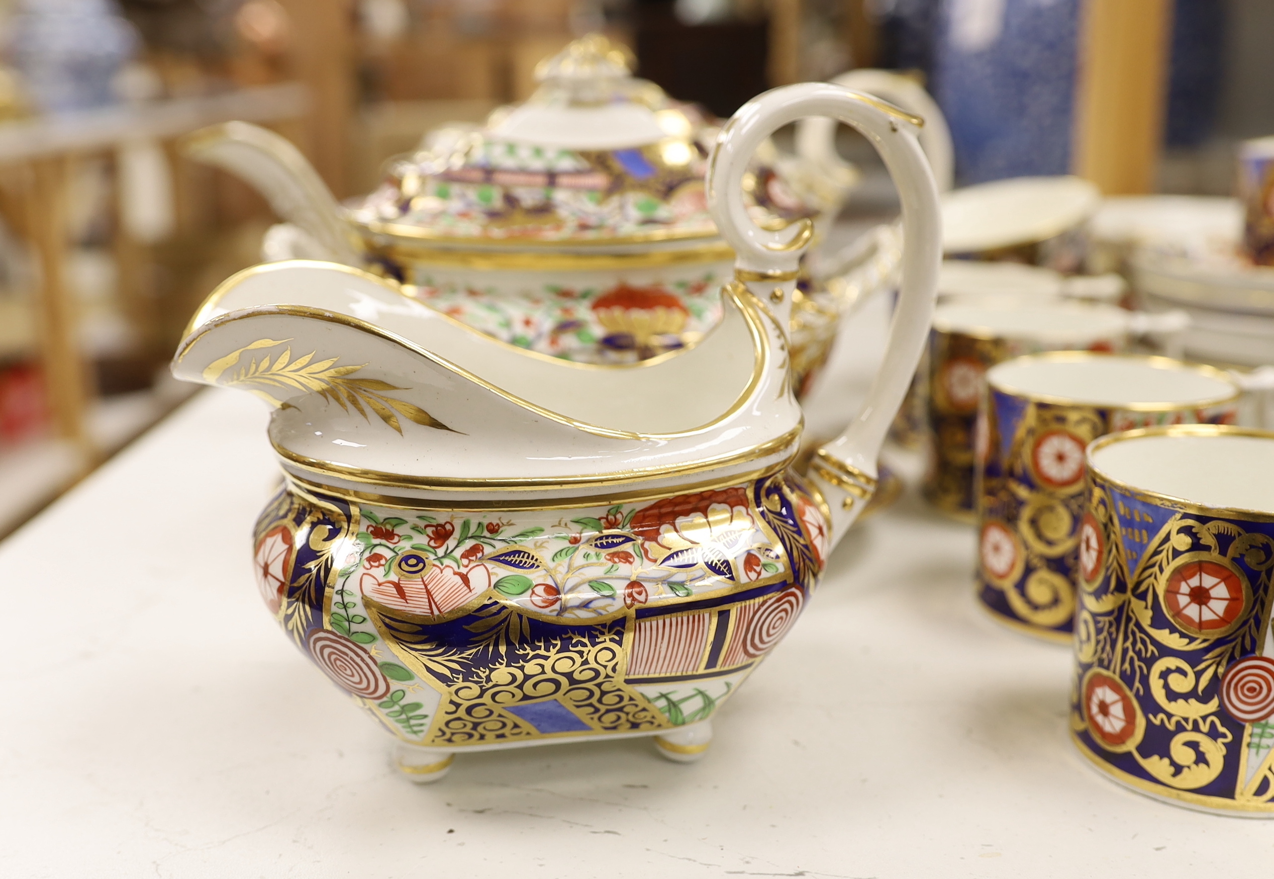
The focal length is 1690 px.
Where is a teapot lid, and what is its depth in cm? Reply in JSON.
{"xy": [568, 168], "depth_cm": 41.6}
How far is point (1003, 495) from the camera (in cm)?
38.6
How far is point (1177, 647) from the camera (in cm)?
31.2
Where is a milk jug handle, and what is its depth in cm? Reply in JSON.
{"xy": [787, 247], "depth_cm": 33.5}
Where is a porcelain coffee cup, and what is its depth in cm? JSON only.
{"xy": [1054, 467], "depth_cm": 37.5}
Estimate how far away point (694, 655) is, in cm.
31.4
